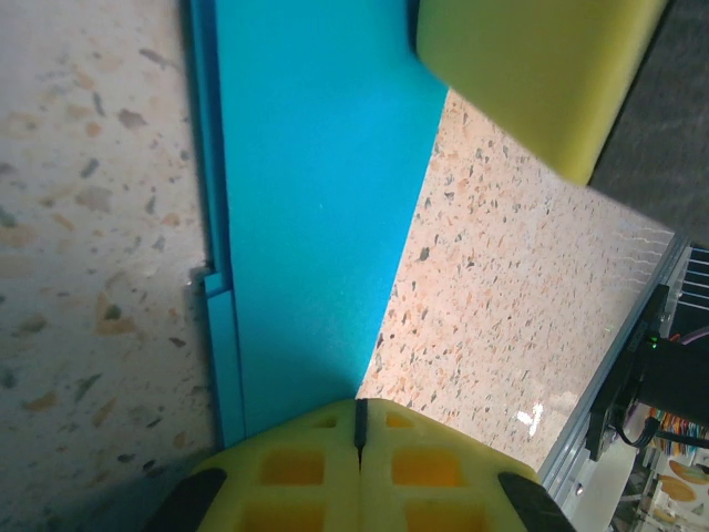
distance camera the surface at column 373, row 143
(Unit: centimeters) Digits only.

7.5

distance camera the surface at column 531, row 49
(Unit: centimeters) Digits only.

6.2

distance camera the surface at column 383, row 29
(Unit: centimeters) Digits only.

7.0

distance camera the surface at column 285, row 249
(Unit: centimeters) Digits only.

6.7

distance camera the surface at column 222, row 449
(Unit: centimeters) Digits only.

7.2

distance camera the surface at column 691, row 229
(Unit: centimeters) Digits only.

6.8

